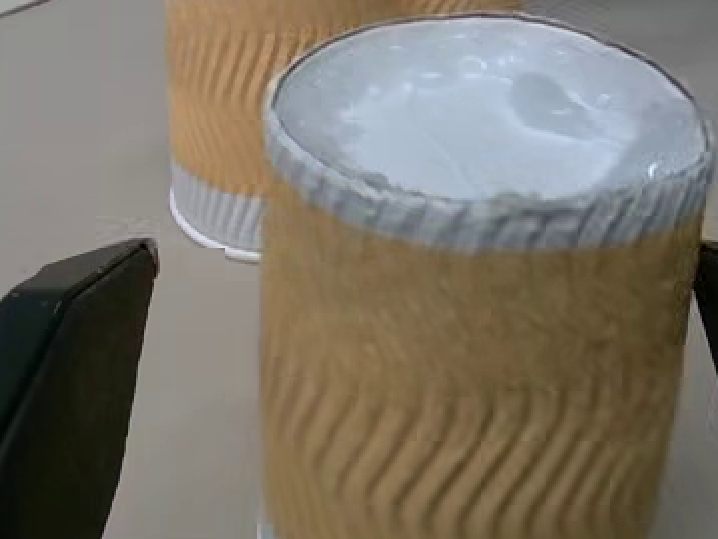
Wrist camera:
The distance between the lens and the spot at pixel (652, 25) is 0.34 metres.
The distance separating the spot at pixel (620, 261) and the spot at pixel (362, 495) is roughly 0.05 metres.
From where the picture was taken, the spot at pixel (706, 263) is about 0.10 metres away.
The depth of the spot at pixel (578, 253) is 0.09 metres.
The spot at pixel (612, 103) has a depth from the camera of 0.10 metres.
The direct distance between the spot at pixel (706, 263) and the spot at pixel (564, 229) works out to 0.03 metres.
